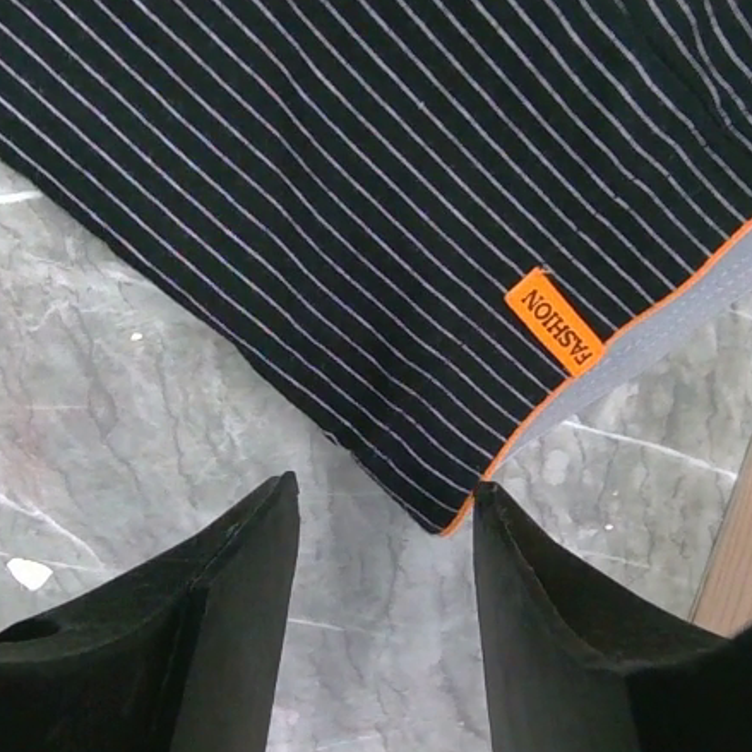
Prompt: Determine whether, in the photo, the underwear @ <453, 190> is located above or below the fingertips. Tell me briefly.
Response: In the photo, the underwear @ <453, 190> is above the fingertips.

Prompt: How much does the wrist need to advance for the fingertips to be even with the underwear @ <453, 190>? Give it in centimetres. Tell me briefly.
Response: Depth-wise, along the approach, the underwear @ <453, 190> lies in front of the fingers by 5.0cm.

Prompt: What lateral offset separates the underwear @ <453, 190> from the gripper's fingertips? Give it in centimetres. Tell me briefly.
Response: The off-center distance of the underwear @ <453, 190> from the gripper centerline is 1.5cm right.

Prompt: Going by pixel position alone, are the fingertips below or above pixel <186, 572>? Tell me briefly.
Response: The fingertips appear above pixel <186, 572> in the image.

